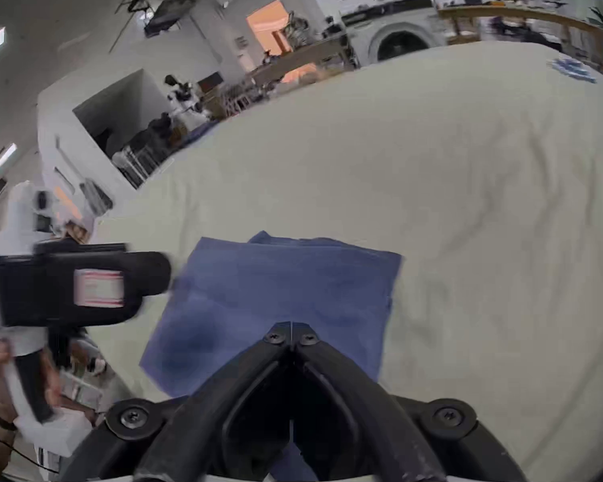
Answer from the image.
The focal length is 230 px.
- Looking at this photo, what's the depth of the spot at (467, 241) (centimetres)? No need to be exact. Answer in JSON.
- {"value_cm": 16}
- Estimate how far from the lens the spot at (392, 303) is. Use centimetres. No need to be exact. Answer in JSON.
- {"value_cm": 17}
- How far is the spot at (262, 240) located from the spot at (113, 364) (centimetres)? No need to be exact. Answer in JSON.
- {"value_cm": 33}
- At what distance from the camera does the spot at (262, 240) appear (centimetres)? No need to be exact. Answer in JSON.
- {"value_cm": 28}
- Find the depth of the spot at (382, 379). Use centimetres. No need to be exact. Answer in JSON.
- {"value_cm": 14}
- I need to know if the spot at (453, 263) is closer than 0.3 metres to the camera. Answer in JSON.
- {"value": true}
